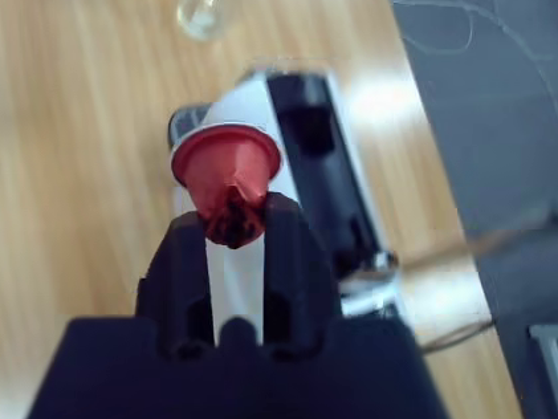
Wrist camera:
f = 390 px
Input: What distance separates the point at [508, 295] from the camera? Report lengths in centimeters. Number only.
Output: 174
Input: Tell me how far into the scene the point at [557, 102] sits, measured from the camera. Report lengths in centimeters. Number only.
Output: 224
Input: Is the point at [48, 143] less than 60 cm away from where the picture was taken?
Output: Yes
